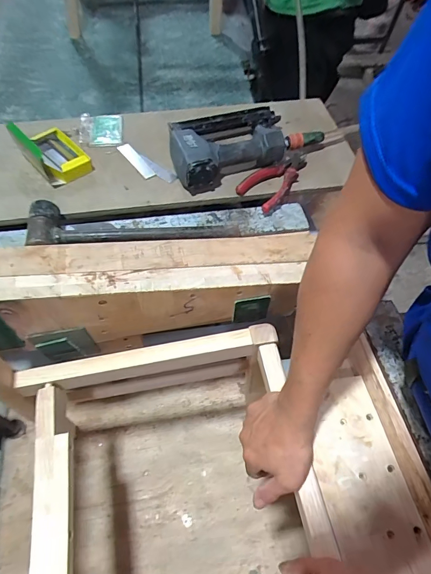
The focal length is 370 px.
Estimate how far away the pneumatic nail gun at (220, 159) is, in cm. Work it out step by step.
Edge pixels: (171, 161), (284, 137)
Physical size across the line of sight ≈ 21.2 cm
Apparent size = √((284 - 171)² + (161 - 137)²) = 116 px
Depth = focal length · physical size / apparent size = 370 · 21.2 / 116 = 67.6 cm
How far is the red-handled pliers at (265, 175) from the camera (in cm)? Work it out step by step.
Edge pixels: (306, 163), (262, 207)
Physical size across the line of sight ≈ 11.3 cm
Apparent size = √((306 - 262)² + (207 - 163)²) = 62 px
Depth = focal length · physical size / apparent size = 370 · 11.3 / 62 = 67.4 cm
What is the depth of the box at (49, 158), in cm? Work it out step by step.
Edge pixels: (10, 122), (69, 183)
Physical size across the line of sight ≈ 15.0 cm
Apparent size = √((69 - 10)² + (183 - 122)²) = 85 px
Depth = focal length · physical size / apparent size = 370 · 15.0 / 85 = 65.3 cm
